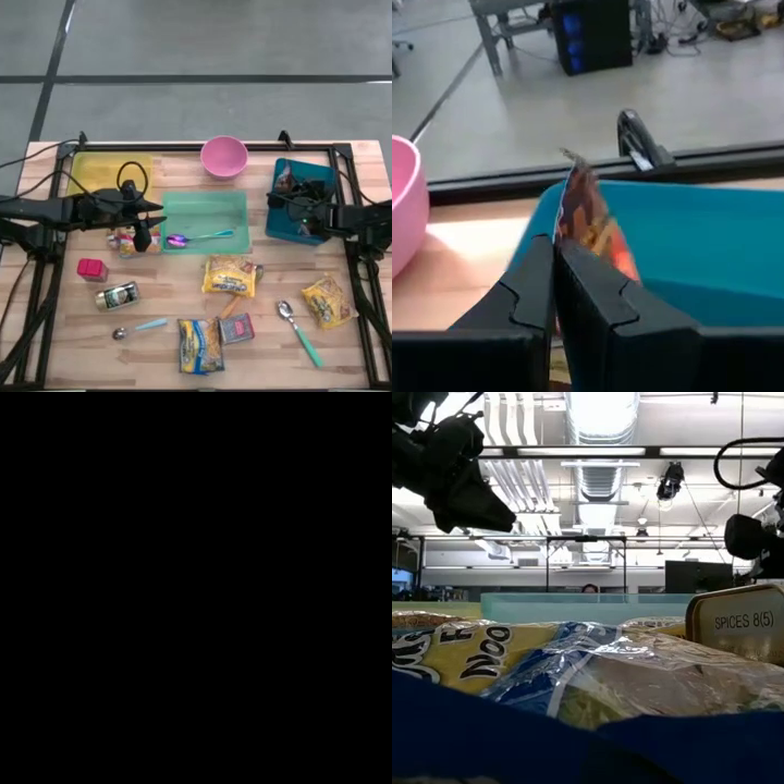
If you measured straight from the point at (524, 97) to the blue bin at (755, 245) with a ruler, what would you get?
around 2.44 meters
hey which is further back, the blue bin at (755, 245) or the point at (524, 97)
the point at (524, 97)
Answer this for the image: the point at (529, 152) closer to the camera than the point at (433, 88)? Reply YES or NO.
YES
